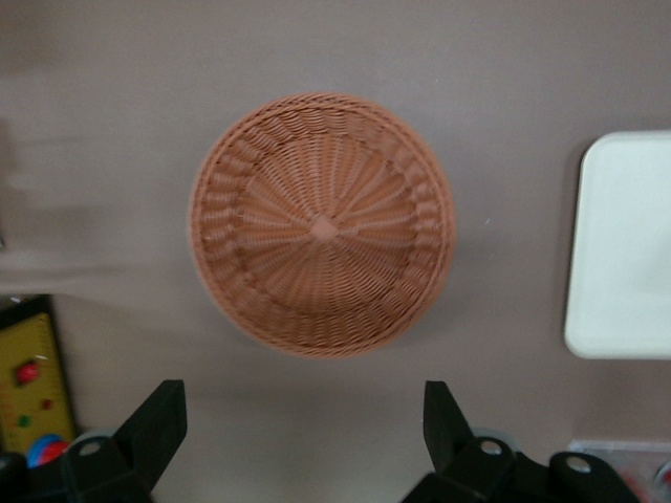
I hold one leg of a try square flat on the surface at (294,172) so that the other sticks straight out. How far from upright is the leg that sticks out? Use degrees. 1°
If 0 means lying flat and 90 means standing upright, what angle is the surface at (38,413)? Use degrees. 90°
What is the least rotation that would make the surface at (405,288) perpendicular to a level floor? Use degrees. 38°
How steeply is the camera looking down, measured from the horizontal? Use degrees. 78°
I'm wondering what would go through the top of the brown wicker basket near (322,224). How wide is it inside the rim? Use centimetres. 27.4 cm
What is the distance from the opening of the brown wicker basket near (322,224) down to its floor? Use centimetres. 4.8 cm
